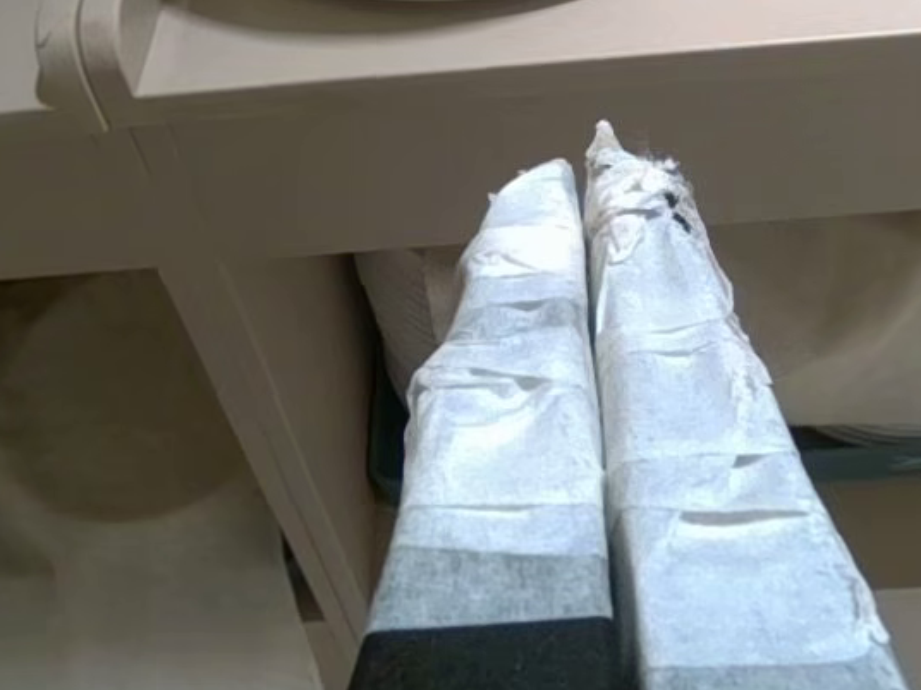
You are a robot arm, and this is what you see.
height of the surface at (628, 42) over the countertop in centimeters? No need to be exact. Around 0 centimeters.
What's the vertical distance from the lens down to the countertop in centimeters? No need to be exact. Around 25 centimeters.
